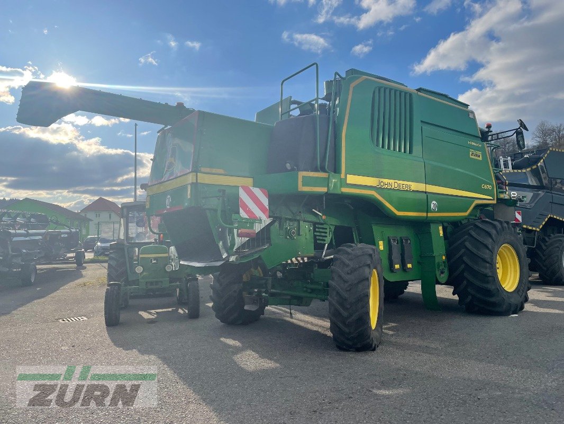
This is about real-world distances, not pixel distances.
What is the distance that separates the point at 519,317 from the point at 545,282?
5390 mm

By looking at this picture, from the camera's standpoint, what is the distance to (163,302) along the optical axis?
975cm

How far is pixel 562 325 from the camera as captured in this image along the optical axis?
6133mm

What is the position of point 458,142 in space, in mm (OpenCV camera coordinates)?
(3131, -1225, 7578)

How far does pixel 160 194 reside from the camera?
675 cm

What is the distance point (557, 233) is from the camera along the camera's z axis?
11.8 metres

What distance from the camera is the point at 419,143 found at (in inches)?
267

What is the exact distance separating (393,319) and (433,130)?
3209mm

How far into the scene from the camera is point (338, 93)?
590cm

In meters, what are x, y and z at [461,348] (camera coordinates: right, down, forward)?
(2.12, 1.61, 5.05)

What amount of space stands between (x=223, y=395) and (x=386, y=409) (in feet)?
4.50

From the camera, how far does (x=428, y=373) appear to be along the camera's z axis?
4.16 metres

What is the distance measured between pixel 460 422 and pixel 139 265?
6.62m

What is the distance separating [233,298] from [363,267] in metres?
2.35

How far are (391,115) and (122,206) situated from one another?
21.5 ft

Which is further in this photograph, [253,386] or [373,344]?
[373,344]

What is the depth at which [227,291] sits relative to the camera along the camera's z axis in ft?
21.1

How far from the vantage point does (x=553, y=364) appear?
4305mm

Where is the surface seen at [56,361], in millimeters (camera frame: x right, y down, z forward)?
(-2526, 1667, 4781)

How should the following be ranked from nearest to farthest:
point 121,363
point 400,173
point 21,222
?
point 121,363
point 400,173
point 21,222

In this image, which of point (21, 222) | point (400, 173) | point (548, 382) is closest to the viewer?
point (548, 382)

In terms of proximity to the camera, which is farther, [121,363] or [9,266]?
[9,266]

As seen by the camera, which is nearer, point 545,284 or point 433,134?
point 433,134
